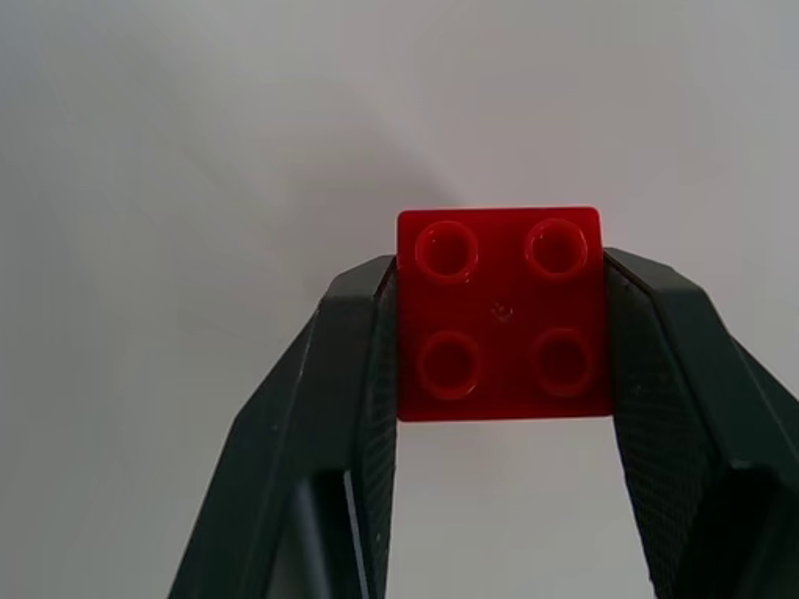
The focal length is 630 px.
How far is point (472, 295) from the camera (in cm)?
8.8
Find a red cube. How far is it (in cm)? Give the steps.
Position in the image: (500, 286)
Edge pixels: (501, 209), (505, 417)
Span in the image = sqrt((505 - 501)**2 + (417 - 209)**2) = 208 px
Real span ~ 2.9 cm
Distance = focal length * real span / span in the image = 630 * 2.9 / 208 = 8.8 cm
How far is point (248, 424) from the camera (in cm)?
6.2
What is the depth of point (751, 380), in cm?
6.3
